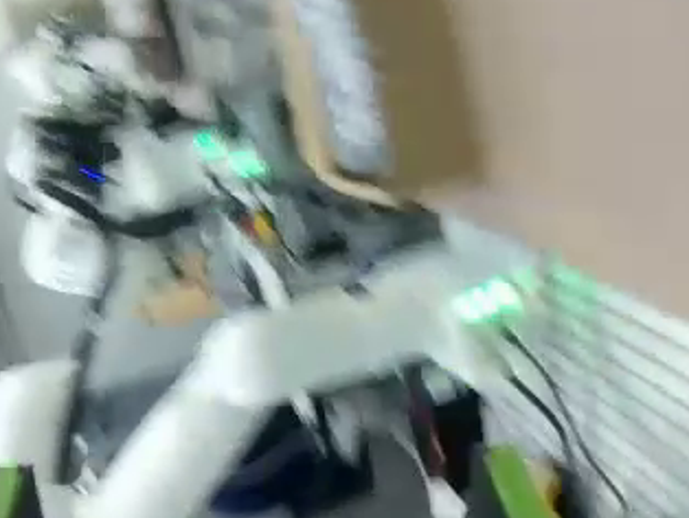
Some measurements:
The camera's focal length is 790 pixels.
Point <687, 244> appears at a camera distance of 41.9 centimetres.
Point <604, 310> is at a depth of 79.3 centimetres.
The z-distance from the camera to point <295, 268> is 256.7 centimetres.
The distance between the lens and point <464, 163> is 63.8 centimetres.
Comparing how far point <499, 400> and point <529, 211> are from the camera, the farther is point <499, 400>.
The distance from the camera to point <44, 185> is 102.7 centimetres.
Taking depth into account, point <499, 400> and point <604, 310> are 37.5 centimetres apart.
